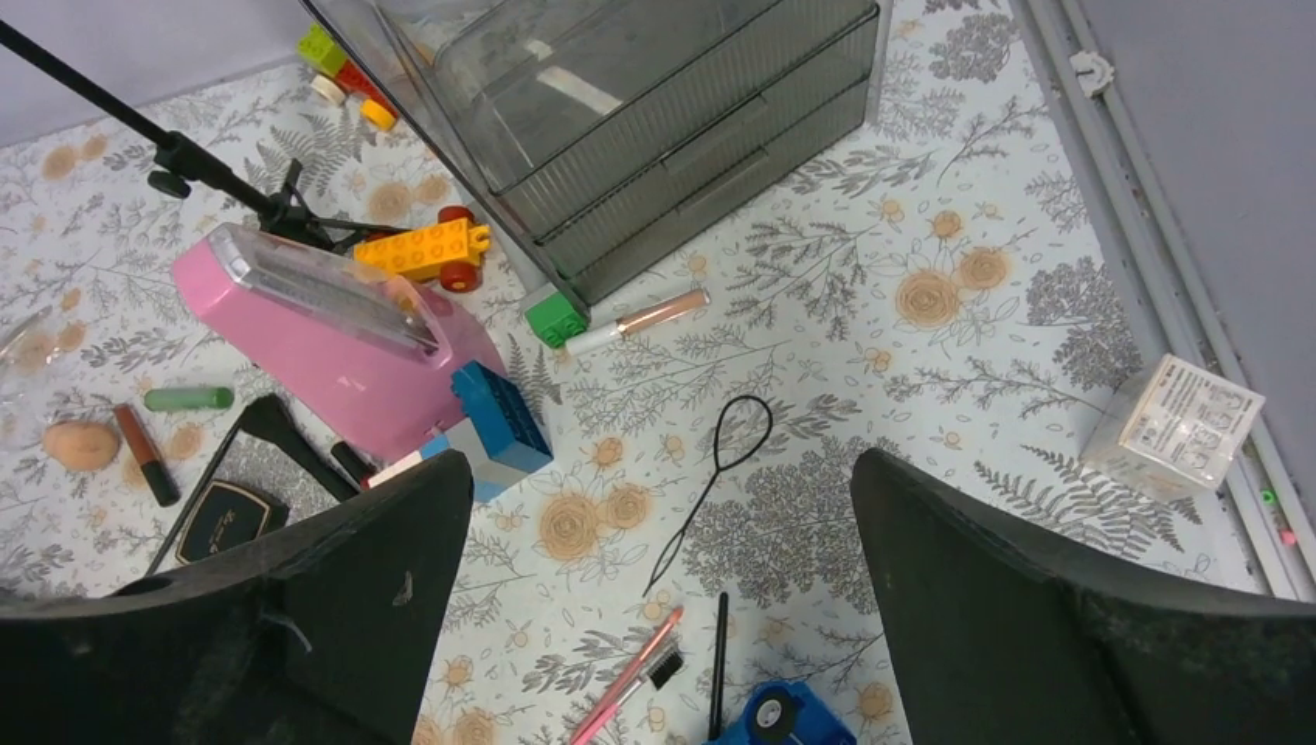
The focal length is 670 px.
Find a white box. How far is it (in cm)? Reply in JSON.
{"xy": [1172, 422], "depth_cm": 33.6}
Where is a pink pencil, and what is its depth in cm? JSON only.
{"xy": [629, 674], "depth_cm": 41.0}
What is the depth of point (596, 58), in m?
0.34
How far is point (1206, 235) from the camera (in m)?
0.44
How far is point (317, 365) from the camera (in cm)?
36.6
